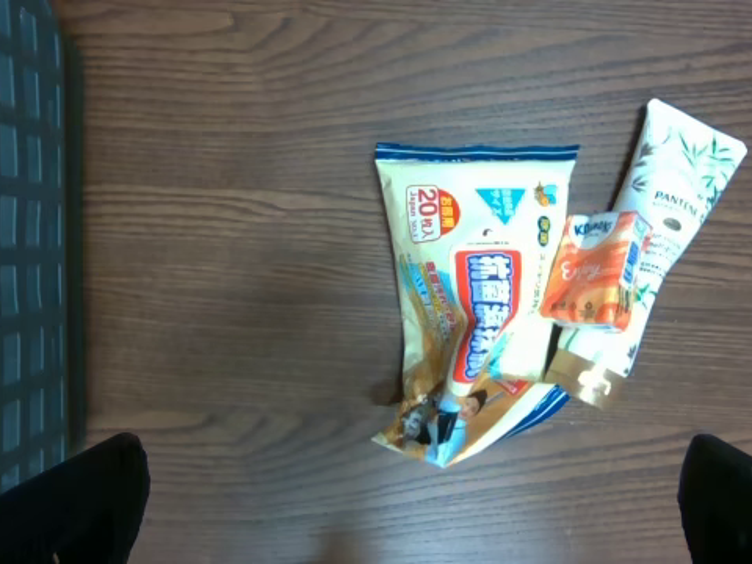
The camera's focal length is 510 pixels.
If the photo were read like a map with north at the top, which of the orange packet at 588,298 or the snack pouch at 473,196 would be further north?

the snack pouch

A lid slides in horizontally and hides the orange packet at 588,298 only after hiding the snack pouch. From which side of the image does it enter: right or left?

left

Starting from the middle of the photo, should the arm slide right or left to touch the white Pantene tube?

right

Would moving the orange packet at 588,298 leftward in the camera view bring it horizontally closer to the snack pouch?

yes

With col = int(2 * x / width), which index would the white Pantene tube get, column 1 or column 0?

column 1

